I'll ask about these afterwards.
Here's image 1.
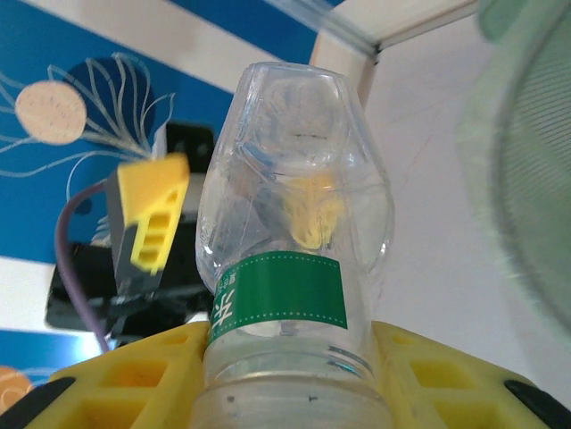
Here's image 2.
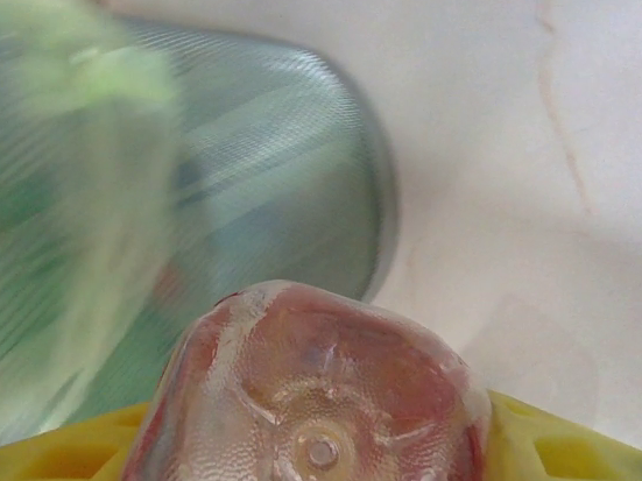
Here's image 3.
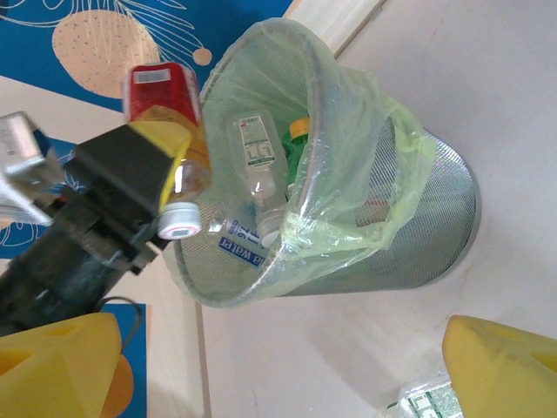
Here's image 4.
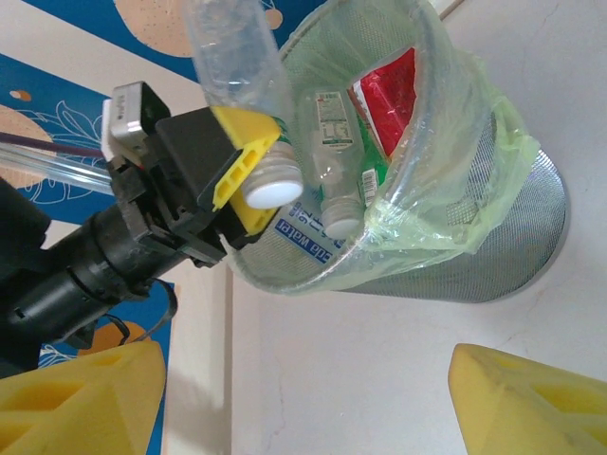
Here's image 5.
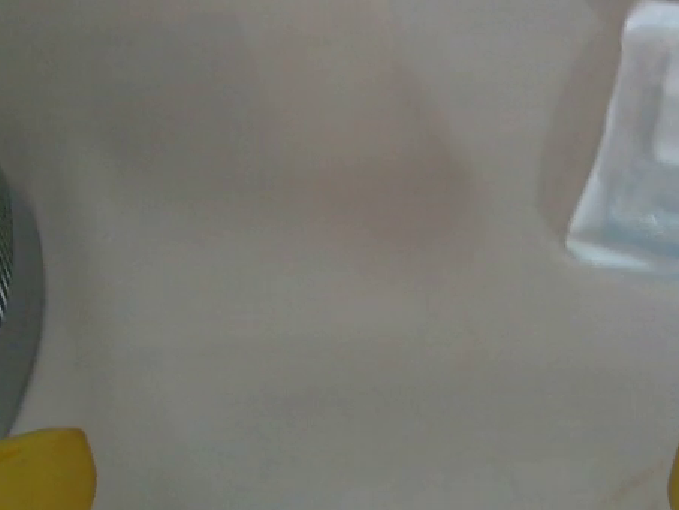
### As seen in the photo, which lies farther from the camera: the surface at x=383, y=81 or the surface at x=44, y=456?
The farther one is the surface at x=383, y=81.

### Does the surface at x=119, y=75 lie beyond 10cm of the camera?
Yes.

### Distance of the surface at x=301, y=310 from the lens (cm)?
Estimated at 16.2cm.

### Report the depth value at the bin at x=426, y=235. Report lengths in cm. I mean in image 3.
Roughly 34.0cm.

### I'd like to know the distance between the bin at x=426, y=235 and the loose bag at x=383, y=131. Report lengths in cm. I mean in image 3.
My estimate is 12.8cm.

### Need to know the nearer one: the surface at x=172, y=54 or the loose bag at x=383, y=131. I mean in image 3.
the loose bag at x=383, y=131

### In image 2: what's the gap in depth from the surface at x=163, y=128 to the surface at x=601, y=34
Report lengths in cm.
2.5cm.

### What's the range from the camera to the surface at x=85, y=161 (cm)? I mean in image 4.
Roughly 89.1cm.

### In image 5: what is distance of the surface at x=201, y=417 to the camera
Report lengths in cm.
14.8cm.

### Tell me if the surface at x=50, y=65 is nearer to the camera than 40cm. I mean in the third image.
No.

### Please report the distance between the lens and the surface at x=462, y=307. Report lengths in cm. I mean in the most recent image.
The surface at x=462, y=307 sits about 15.5cm away.

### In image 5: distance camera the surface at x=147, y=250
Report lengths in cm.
Roughly 18.1cm from the viewpoint.

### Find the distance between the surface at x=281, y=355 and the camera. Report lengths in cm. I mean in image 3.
Estimated at 63.9cm.

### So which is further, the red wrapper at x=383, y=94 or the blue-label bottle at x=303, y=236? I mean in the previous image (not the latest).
I think the blue-label bottle.

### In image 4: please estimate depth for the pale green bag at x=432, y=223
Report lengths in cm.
Depth: 22.6cm.

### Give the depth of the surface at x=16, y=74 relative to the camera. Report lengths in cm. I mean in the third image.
It's about 58.4cm away.

